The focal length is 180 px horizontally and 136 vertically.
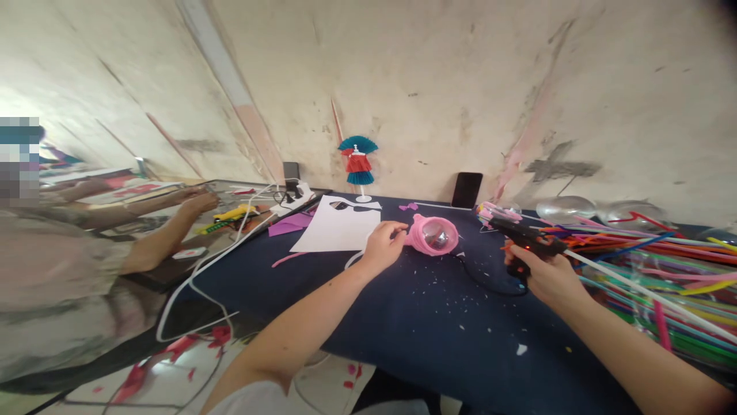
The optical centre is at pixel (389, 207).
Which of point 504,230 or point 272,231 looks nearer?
point 504,230

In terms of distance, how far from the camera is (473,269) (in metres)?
0.37

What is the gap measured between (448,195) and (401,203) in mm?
169

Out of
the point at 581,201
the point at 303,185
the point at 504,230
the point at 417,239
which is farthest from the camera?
the point at 303,185

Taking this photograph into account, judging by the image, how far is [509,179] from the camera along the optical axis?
544 millimetres

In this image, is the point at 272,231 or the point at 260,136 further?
the point at 260,136

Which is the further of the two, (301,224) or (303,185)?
(303,185)

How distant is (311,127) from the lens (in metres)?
0.62

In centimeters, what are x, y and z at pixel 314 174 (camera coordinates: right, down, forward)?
(-31.9, -18.8, 76.9)

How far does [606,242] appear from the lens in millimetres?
365

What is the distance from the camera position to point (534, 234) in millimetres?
260

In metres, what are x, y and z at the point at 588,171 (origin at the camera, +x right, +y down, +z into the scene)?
(0.523, -0.127, 0.473)

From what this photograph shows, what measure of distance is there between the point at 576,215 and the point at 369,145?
2.038 feet

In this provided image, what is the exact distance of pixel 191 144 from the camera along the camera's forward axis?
85.7cm

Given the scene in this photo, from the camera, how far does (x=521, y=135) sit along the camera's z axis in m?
0.46

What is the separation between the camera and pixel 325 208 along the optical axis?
0.61 meters

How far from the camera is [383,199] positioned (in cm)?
69.8

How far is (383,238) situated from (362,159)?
0.39 meters

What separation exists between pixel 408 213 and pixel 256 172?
2.643 ft

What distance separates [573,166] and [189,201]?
1.11 meters

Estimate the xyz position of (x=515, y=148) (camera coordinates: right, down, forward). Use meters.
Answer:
(0.338, -0.212, 0.484)

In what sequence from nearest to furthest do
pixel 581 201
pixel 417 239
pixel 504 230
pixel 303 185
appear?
1. pixel 504 230
2. pixel 417 239
3. pixel 581 201
4. pixel 303 185

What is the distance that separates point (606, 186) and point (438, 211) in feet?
1.45
